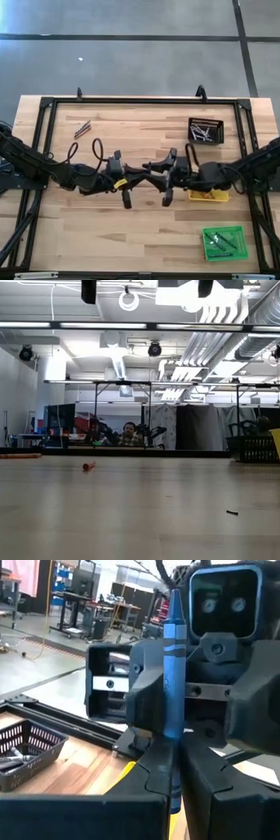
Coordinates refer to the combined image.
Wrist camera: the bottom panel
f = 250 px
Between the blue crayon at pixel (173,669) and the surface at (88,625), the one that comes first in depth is the blue crayon at pixel (173,669).
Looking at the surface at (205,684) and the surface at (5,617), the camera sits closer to the surface at (205,684).
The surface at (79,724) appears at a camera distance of 0.668 m.
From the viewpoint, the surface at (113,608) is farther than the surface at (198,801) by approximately 5.414 m.
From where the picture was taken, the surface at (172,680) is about 0.096 m away.
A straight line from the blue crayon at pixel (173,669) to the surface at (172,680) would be 0.004 m long.
